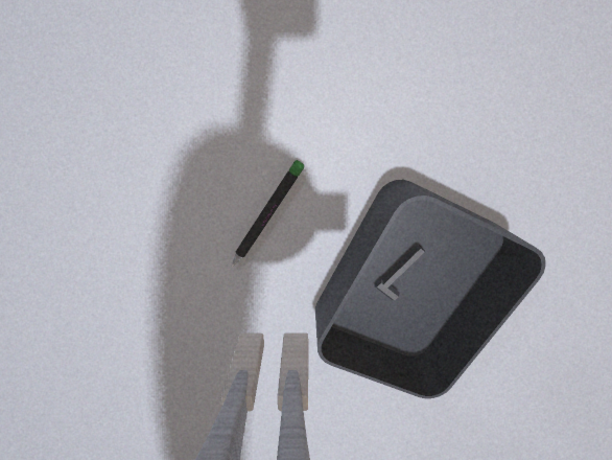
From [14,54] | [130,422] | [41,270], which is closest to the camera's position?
[14,54]

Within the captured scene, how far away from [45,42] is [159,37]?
62 mm

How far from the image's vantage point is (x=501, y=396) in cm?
27.3

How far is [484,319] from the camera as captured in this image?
210 millimetres

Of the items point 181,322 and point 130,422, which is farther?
point 130,422

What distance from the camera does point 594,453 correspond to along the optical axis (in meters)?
0.299

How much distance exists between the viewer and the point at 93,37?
17.8 centimetres

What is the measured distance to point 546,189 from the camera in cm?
21.0

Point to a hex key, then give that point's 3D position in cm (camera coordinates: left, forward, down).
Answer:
[397,272], at (-6.2, 21.9, 2.9)

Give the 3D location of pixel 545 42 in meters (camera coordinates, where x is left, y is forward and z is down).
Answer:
(-0.134, 0.181, -0.105)

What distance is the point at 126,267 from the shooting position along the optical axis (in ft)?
0.745

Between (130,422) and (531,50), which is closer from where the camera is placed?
(531,50)

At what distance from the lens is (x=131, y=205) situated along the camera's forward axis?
21.2cm

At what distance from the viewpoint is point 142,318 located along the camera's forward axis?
242mm

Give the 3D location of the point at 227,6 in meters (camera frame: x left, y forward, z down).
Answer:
(0.042, 0.174, -0.119)

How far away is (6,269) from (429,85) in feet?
0.998

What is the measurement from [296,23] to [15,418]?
37.9 cm

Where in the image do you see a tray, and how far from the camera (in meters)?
(431, 292), 0.233 meters

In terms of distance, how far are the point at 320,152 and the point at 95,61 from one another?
0.135m

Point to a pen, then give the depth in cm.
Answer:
[268, 210], 20.6 cm
